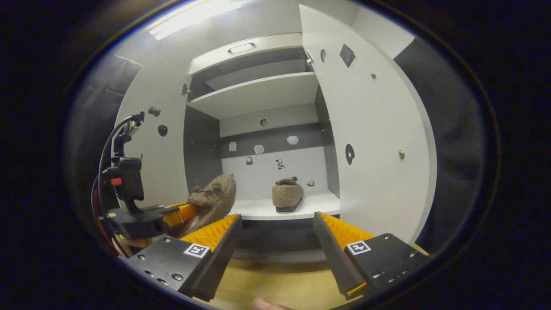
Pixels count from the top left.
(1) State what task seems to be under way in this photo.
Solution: placing items in a cabinet, or taking them out
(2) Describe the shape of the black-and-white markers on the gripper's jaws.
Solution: square
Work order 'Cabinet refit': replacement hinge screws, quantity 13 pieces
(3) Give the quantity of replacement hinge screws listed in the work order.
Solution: The work order lists 13 pieces.
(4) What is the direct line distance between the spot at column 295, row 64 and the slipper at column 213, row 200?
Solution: ~25 inches
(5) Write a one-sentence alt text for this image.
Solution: Fisheye view from a gripper facing an open white cabinet with a brownish item on its lower shelf.
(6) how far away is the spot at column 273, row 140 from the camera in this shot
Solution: ~25 inches
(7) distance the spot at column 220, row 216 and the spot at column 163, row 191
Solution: ~8 inches
